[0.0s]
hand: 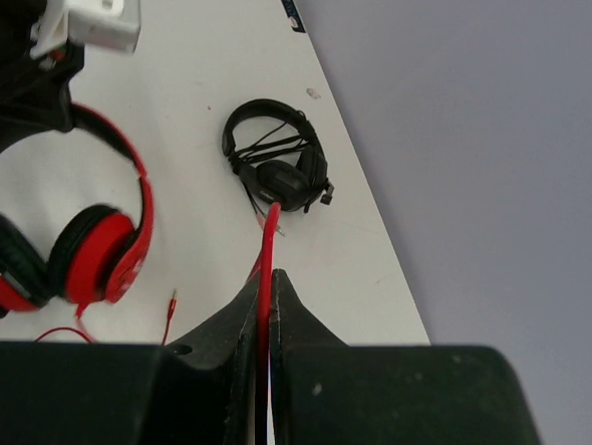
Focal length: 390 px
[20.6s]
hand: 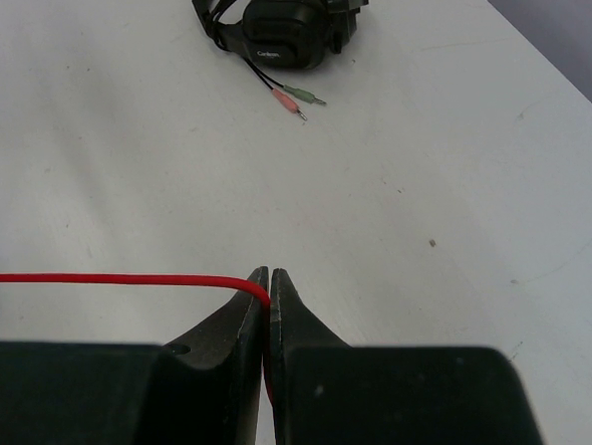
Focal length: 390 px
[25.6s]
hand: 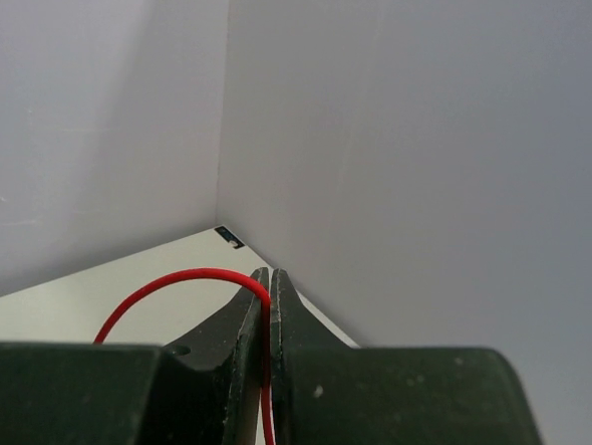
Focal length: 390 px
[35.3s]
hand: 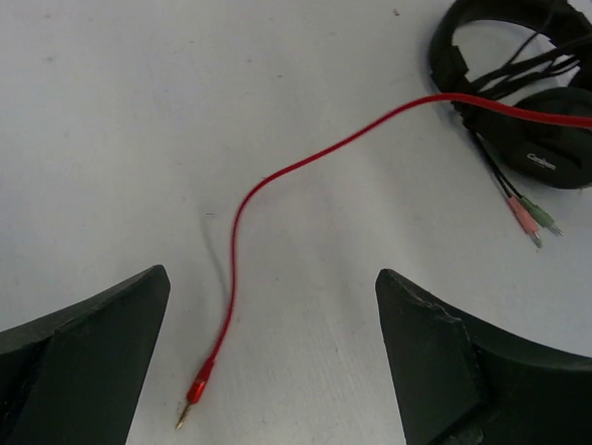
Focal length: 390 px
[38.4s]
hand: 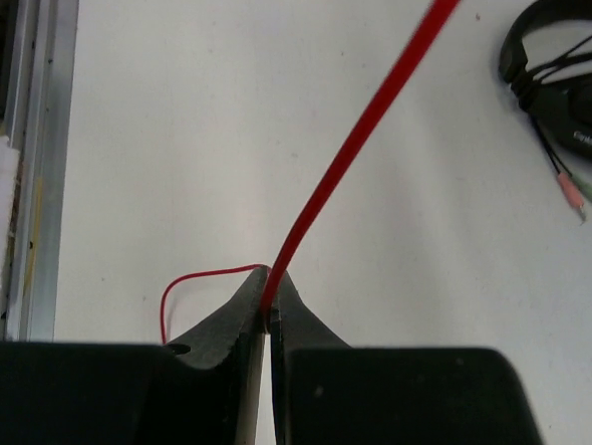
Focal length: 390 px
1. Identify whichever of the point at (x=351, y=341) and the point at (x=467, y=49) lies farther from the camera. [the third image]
The point at (x=351, y=341), by depth.
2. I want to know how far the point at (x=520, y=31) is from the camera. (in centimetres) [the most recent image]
Looks like 38.6 cm.
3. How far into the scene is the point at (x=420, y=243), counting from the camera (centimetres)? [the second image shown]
Estimated at 34.9 cm.
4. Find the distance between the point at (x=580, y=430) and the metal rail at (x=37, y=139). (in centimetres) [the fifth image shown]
Around 51.2 cm.
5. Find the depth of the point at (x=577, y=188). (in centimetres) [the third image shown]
It's 50.7 cm away.
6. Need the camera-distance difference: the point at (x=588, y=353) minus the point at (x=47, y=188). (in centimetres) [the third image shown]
Around -25.0 cm, I think.
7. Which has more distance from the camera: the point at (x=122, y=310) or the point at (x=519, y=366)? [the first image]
The point at (x=519, y=366), by depth.
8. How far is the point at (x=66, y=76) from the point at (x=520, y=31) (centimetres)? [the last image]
Looks like 44.6 cm.
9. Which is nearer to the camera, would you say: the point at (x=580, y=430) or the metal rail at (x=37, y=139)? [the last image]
The point at (x=580, y=430) is closer.
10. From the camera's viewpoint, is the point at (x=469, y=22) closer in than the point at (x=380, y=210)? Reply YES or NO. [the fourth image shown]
NO.
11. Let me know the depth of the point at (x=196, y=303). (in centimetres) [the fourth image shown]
The point at (x=196, y=303) sits about 22.7 cm away.
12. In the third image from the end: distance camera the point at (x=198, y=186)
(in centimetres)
It's 106.3 cm away.
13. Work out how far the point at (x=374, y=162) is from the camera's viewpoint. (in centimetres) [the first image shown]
About 75.9 cm.
